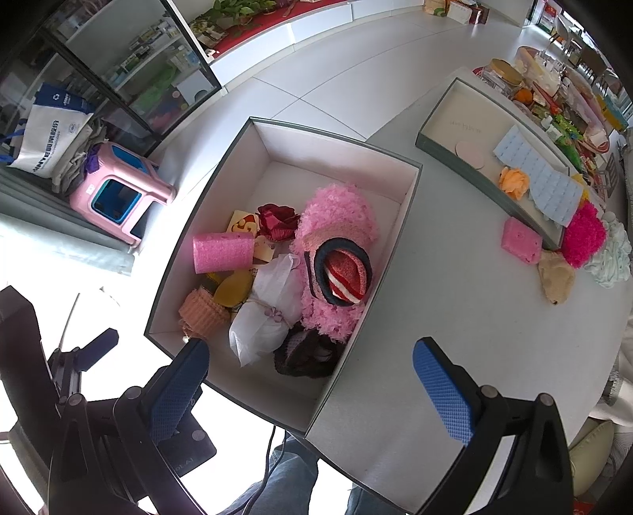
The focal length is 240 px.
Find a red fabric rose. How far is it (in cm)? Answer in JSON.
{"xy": [277, 220], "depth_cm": 23.1}
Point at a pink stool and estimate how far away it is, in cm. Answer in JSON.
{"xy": [115, 195], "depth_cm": 94.2}
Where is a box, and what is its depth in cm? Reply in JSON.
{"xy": [275, 161], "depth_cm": 30.8}
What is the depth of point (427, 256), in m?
0.271
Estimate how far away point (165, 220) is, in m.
0.942
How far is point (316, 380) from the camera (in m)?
0.258
